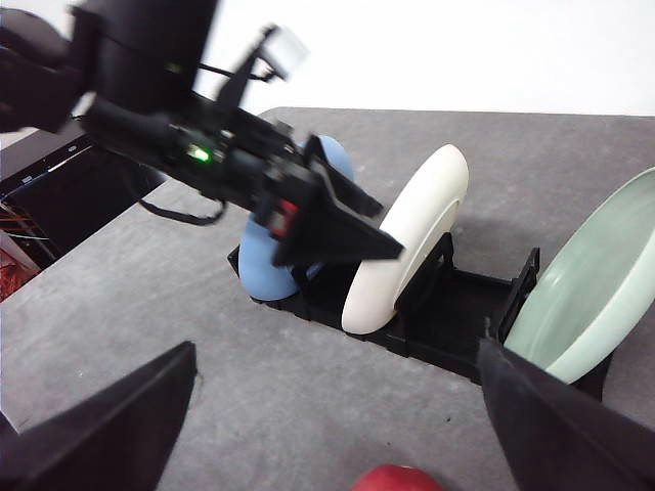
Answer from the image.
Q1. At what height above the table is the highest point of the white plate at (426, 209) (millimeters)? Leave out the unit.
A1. 200

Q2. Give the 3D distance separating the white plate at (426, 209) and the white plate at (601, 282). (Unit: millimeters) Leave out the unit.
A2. 169

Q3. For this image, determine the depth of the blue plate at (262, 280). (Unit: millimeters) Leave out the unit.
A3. 475

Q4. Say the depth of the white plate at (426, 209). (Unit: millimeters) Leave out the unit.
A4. 321

